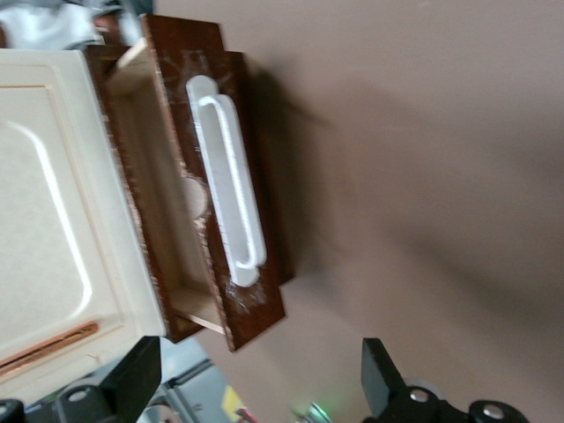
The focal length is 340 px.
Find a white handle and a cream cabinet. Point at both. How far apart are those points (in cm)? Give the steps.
White handle: at (231, 189), depth ≈ 32.5 cm
Cream cabinet: at (53, 220), depth ≈ 34.2 cm
Difference in the image plane ≈ 18.5 cm
Depth difference = 34.2 - 32.5 = 1.7 cm
Straight-line distance = sqrt(difference in the image plane^2 + depth difference^2) = sqrt(18.5^2 + 1.7^2) = 18.6 cm
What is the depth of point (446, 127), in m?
0.320
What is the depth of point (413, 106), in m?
0.336
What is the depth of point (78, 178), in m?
0.356
